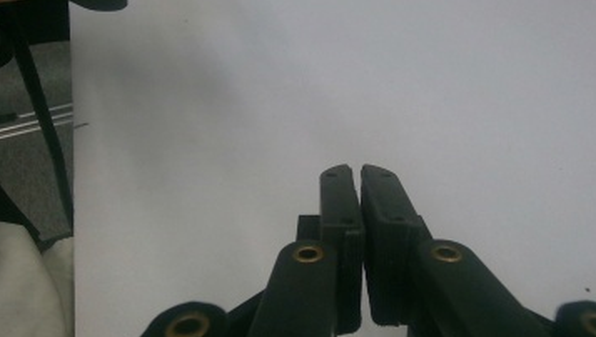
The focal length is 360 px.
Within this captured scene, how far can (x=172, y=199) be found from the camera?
7.86 inches

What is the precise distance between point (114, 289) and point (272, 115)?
0.427ft

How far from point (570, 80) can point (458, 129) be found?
106 mm

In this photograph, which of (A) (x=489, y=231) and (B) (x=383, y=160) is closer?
(A) (x=489, y=231)

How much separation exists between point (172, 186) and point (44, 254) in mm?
119

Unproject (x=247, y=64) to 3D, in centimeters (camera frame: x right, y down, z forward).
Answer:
(-3.6, -7.5, 26.5)

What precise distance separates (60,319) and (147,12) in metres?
0.23

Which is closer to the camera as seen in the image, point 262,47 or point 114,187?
point 114,187

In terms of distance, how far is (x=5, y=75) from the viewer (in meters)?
1.25

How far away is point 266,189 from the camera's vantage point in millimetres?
203

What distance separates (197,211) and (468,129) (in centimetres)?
17.2

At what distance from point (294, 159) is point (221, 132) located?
0.05m

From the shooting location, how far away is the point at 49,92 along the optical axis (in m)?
1.19

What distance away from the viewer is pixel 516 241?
182 mm

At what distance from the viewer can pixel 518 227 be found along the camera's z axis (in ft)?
0.61

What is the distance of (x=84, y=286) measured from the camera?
173mm

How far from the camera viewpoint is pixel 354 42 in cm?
28.0

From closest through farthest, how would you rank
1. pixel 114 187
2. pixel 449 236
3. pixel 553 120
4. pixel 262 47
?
pixel 449 236 < pixel 114 187 < pixel 553 120 < pixel 262 47

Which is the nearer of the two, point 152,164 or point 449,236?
point 449,236

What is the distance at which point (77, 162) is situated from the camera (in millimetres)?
215

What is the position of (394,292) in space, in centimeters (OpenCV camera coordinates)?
(1.9, 2.5, 7.1)

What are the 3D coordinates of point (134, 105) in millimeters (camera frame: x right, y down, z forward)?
(-106, -41, 241)

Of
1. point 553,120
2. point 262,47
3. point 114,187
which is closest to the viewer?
point 114,187
